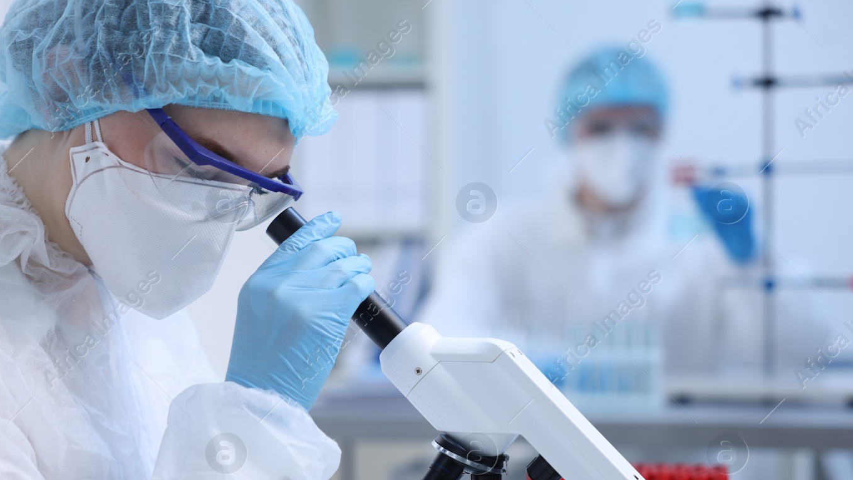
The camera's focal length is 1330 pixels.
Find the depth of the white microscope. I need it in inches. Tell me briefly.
In camera coordinates, the white microscope has a depth of 36.7 inches.

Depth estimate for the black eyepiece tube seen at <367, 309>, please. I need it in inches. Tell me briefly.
In camera coordinates, the black eyepiece tube seen at <367, 309> has a depth of 38.5 inches.

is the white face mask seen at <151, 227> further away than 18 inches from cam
Yes.

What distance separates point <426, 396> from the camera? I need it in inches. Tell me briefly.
The estimated depth of point <426, 396> from the camera is 36.9 inches.

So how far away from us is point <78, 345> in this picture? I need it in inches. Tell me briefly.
The depth of point <78, 345> is 40.3 inches.

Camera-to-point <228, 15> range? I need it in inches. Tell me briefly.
The depth of point <228, 15> is 38.2 inches.

